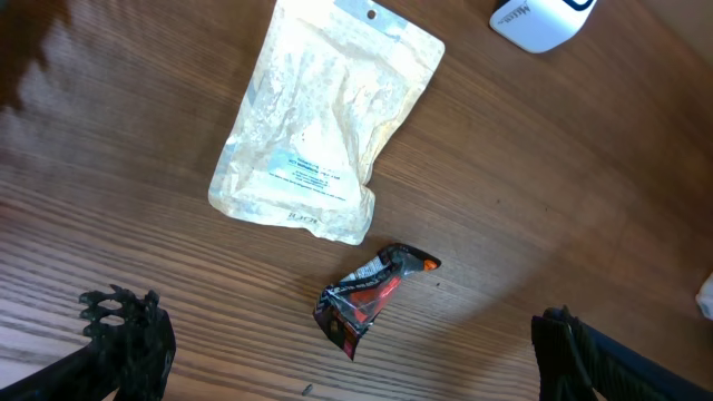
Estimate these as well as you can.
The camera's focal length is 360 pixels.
### Which one, up or down in the camera frame, makes the tool point straight at the white packet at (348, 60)?
up

### Are my finger tips less than 20 cm off from the white scanner? (Y/N)
N

### For alignment with the white packet, what lateral step should the arm take in cm?
0.9 left

### How far ahead of your fingertips is the white packet, counting only the way the gripper faces in cm?
27.6

